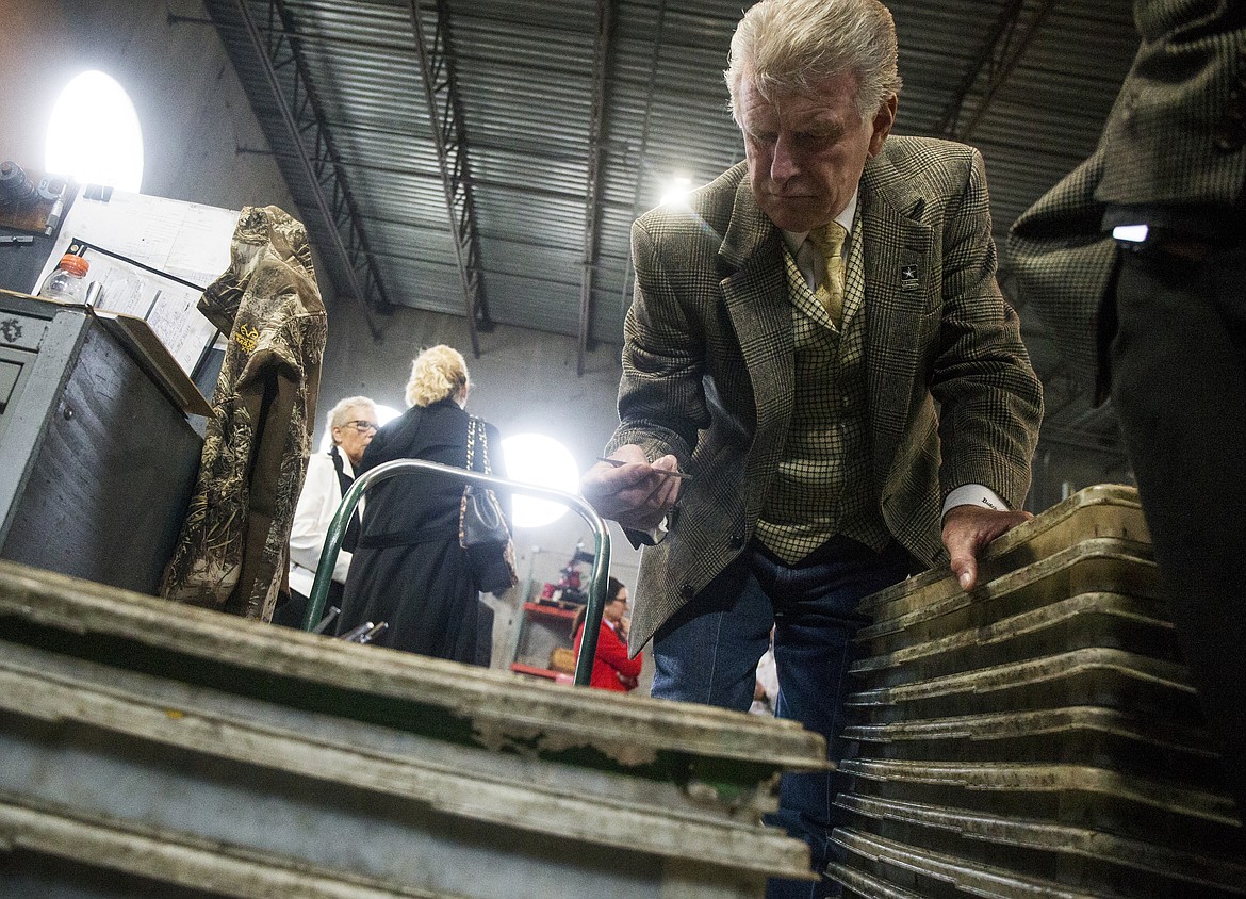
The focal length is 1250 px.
<question>Along the viewing direction, how far away is the plaid tweed jacket near (750, 362)? A rough figure will do.</question>
<answer>6 feet</answer>
<question>What depth would a depth sensor at the camera report for the hanging coat near (255, 423)? A rough figure will do.</question>
<answer>9 feet</answer>
<question>What is the distance between the camera and the tweed vest near (826, 428)? A rough figure will do.</question>
<answer>6 feet</answer>
<question>Please report the distance between the lens and the surface at (1241, 496). A rough figure will do.</question>
<answer>4 feet</answer>
<question>Who's farther from the camera here, the surface at (671, 362) or the surface at (1215, 324)?</question>
<answer>The surface at (671, 362)</answer>
<question>What's the depth of the surface at (961, 164) in this frame? A rough figure will do.</question>
<answer>6 feet</answer>
<question>Q: distance between the hanging coat near (255, 423) and the plaid tweed jacket near (750, 362)? A rough figure will do.</question>
<answer>4 feet</answer>
